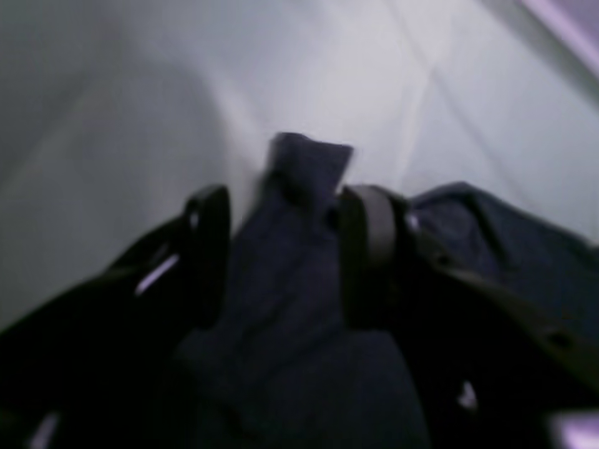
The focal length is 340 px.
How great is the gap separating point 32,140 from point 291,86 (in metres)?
0.193

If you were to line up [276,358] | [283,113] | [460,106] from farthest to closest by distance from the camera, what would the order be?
1. [460,106]
2. [283,113]
3. [276,358]

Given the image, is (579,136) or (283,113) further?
(579,136)

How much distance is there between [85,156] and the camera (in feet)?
0.699

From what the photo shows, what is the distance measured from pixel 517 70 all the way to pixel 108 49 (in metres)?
0.456

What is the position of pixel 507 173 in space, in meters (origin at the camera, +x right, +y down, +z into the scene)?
(0.218, -0.053, 0.362)

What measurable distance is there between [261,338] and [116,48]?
0.230 metres

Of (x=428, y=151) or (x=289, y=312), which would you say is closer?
(x=289, y=312)

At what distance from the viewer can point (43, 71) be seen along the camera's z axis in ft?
0.716

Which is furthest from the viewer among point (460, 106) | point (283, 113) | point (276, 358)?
point (460, 106)

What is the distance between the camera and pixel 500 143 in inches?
14.67

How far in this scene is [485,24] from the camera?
43.3cm

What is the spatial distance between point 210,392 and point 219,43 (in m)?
0.261

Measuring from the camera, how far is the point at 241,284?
0.748 feet

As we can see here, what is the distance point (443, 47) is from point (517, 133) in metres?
0.128

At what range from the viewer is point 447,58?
0.382m

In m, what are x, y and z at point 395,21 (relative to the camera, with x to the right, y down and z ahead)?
(0.103, -0.218, 0.368)

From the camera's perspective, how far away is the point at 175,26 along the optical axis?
265mm

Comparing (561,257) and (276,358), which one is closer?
(276,358)

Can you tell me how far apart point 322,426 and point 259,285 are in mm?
99

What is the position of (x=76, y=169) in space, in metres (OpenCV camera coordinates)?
(-0.141, -0.034, 0.209)

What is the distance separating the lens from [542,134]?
0.407 m

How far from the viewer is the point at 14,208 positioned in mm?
191
